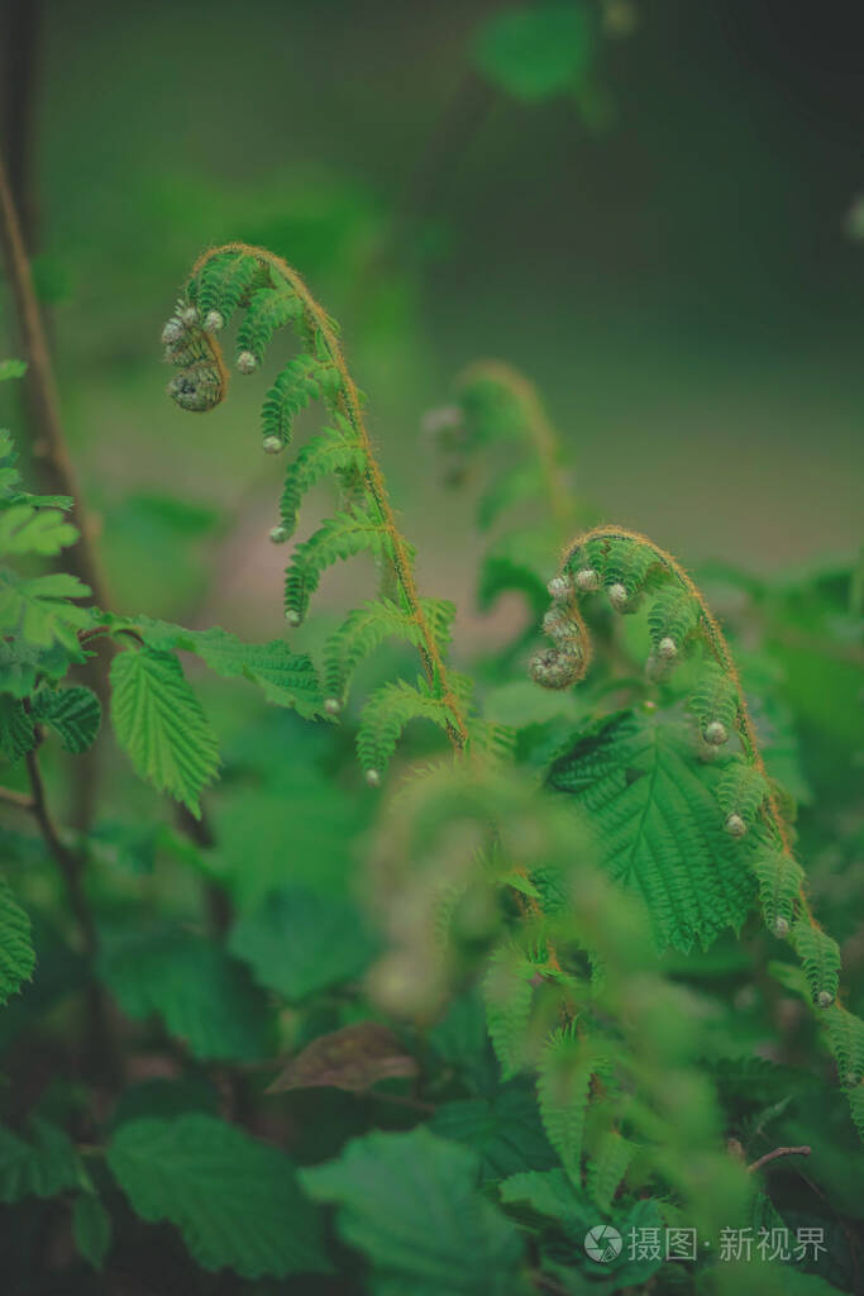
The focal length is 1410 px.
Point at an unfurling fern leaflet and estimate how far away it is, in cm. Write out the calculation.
Location: (311, 466)
Edges: (218, 248), (459, 749)
Span in the image = √((459 - 218)² + (749 - 248)²) = 556 px
Physical span ≈ 18.0 cm
Depth = focal length × physical span / span in the image = 1410 × 18.0 / 556 = 45.6 cm
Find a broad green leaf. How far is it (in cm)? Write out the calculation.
Location: (659, 823)
Edges: (597, 722), (721, 929)
Span in the image = √((721 - 597)² + (929 - 722)²) = 241 px
Physical span ≈ 8.5 cm
Depth = focal length × physical span / span in the image = 1410 × 8.5 / 241 = 49.7 cm
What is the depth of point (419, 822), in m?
0.40
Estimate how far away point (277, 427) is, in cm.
45.2
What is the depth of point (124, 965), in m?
0.62
